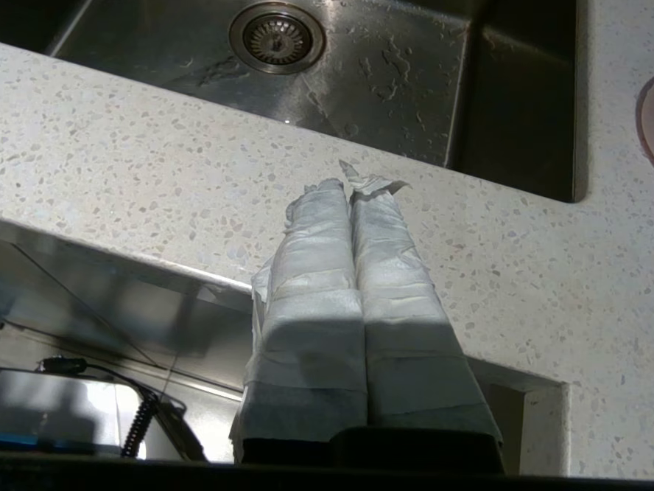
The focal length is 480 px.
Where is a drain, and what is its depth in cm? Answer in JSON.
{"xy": [276, 35], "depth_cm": 59.0}
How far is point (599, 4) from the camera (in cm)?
33.2
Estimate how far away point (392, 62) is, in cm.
58.9
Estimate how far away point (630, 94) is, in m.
0.30
